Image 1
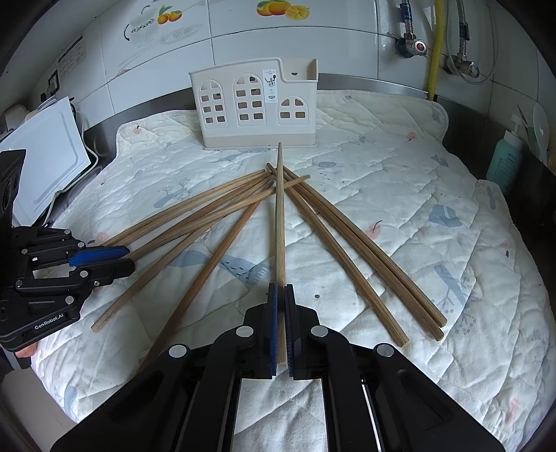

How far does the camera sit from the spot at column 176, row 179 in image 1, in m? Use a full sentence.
Judging by eye, the spot at column 176, row 179 in image 1 is 0.265 m from the camera.

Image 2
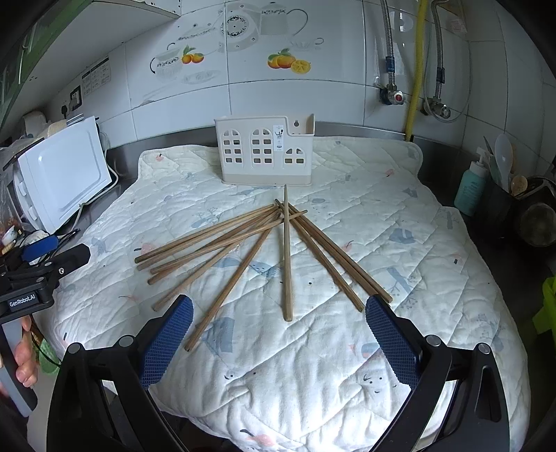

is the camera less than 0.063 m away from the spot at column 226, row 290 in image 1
no

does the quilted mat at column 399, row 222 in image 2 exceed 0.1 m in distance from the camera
yes

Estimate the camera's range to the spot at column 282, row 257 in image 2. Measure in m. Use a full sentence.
The depth of the spot at column 282, row 257 in image 2 is 0.264 m.

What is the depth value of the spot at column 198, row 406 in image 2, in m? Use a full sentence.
The spot at column 198, row 406 in image 2 sits 0.126 m from the camera.

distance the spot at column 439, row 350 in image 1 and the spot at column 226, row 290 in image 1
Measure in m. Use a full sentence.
The spot at column 439, row 350 in image 1 and the spot at column 226, row 290 in image 1 are 0.152 m apart.

